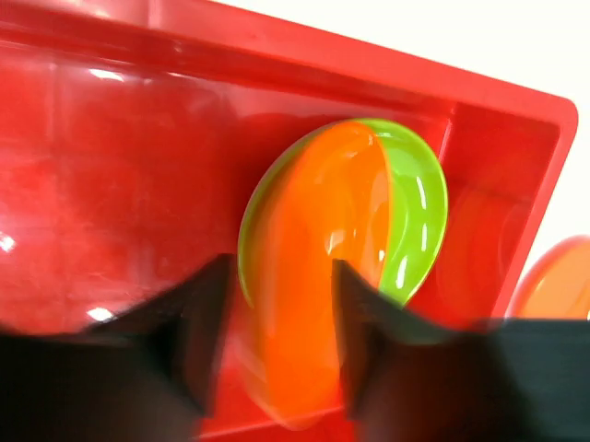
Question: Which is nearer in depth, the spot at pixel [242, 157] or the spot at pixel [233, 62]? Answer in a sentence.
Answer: Comparing the spot at pixel [242, 157] with the spot at pixel [233, 62], the nearer to the camera is the spot at pixel [233, 62].

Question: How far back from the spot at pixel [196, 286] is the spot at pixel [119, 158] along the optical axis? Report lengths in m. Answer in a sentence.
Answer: The front-to-back separation from the spot at pixel [196, 286] back to the spot at pixel [119, 158] is 0.071 m.

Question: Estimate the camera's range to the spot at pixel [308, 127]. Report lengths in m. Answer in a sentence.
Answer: Seen from the camera, the spot at pixel [308, 127] lies at a depth of 0.212 m.

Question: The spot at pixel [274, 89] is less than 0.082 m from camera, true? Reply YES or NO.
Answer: NO.

